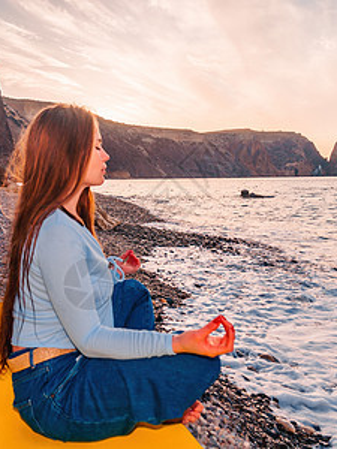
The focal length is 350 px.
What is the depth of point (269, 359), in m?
4.293
